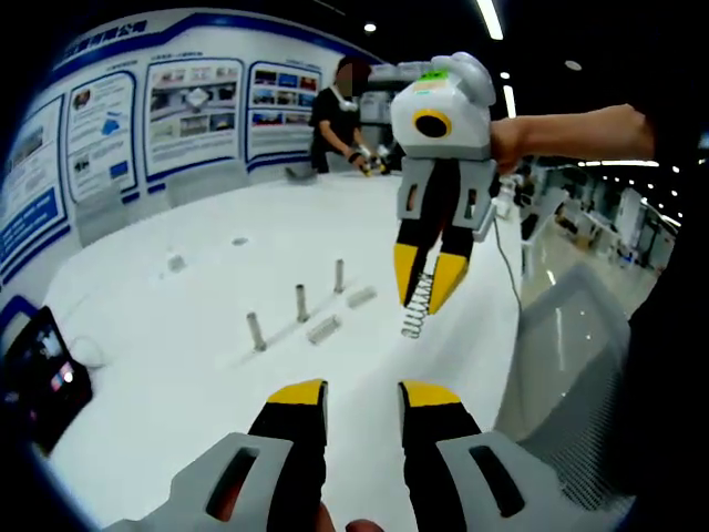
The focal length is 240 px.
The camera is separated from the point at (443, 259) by 16 cm.
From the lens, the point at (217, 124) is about 151 cm away.
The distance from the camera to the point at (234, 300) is 34 cm.
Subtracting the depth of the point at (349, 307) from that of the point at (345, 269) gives 9 cm.
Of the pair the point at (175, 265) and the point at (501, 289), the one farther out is the point at (501, 289).
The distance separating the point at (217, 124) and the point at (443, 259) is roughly 229 cm.
